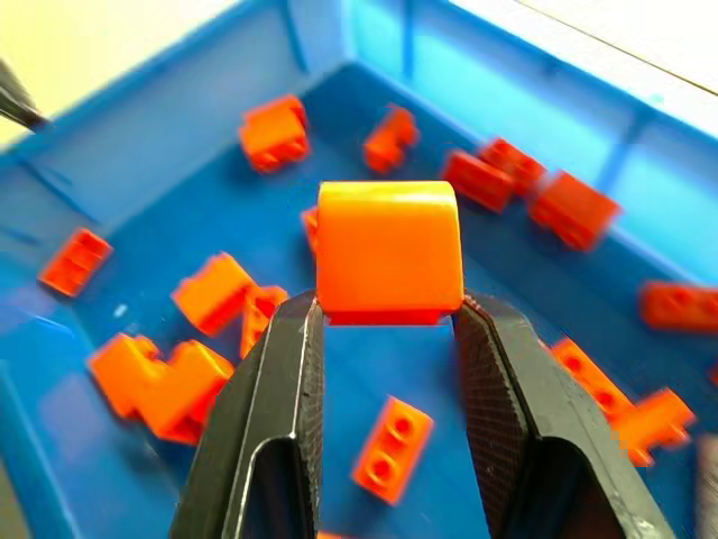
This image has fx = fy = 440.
[INFO] viewer distance to the spot at (270, 230): 219 mm
[INFO] the spot at (304, 521) / the spot at (633, 453) distance: 127 mm
[INFO] the spot at (215, 363) range from camera: 165 mm
[INFO] the spot at (304, 521) camera depth: 65 mm
[INFO] range to the spot at (311, 386): 70 mm
[INFO] dist the spot at (215, 363) to the spot at (270, 230): 77 mm
[INFO] farther from lens, the spot at (562, 297) or the spot at (427, 292): the spot at (562, 297)
